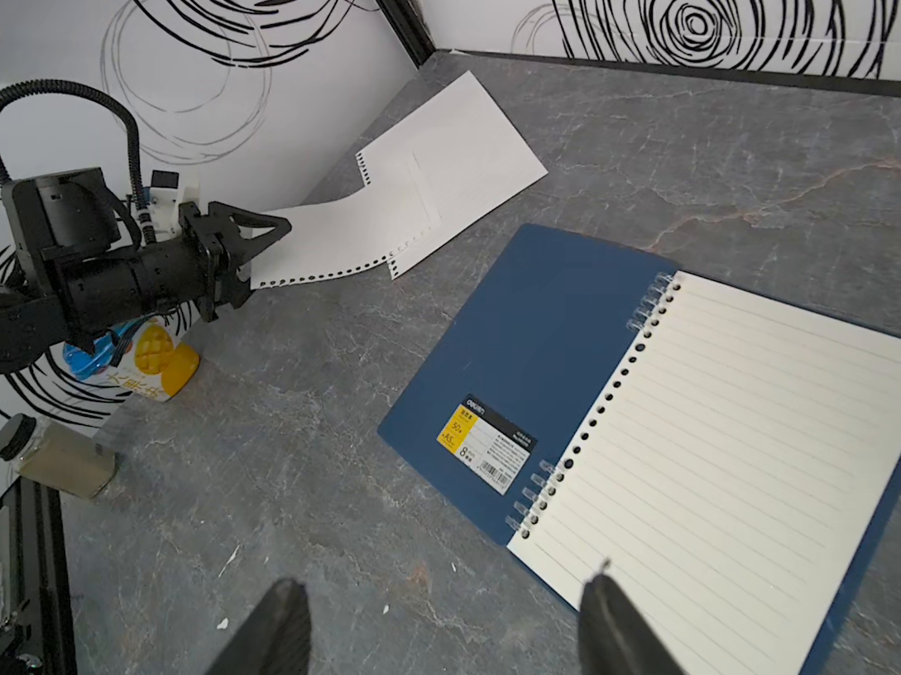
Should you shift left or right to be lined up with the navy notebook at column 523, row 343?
right

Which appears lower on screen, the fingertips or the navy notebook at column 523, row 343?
the fingertips

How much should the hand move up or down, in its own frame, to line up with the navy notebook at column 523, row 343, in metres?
0.136 m down

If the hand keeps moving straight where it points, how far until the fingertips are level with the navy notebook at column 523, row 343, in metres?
about 0.295 m

